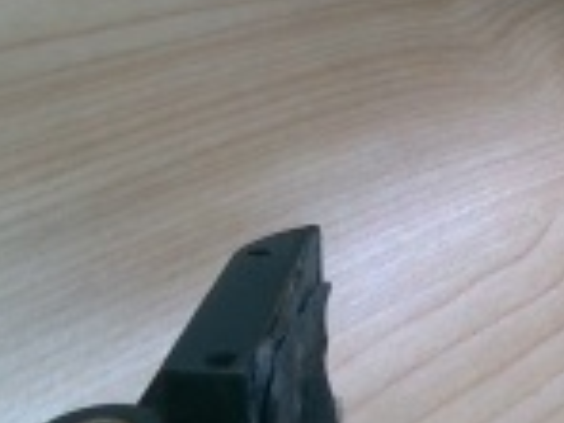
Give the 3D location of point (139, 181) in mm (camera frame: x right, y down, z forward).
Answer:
(-27, -6, 172)

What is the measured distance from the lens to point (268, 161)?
0.180 m

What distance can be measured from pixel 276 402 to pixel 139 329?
81 millimetres

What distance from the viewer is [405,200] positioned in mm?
183

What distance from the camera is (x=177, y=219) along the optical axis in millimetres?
170

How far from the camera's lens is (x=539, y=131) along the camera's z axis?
201mm

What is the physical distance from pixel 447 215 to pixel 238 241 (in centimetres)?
4.8

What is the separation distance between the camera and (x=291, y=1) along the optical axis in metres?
0.201

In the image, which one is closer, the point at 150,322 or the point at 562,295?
the point at 150,322

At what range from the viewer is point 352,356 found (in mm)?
164

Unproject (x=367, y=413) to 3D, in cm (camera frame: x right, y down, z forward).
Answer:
(1.7, 4.0, 15.9)

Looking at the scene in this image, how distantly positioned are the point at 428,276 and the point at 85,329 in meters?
0.070

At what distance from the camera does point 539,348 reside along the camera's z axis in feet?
0.570

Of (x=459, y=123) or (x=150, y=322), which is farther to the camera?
(x=459, y=123)

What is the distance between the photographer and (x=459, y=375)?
0.167 m

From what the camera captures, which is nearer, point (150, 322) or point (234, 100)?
point (150, 322)

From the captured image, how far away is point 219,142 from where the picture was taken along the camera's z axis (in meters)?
0.180

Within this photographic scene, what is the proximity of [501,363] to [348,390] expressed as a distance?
0.114ft

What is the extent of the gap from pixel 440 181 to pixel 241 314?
111 millimetres

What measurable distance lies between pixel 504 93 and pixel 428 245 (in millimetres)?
50

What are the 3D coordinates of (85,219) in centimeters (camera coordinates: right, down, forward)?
(-3.6, 0.2, 16.6)
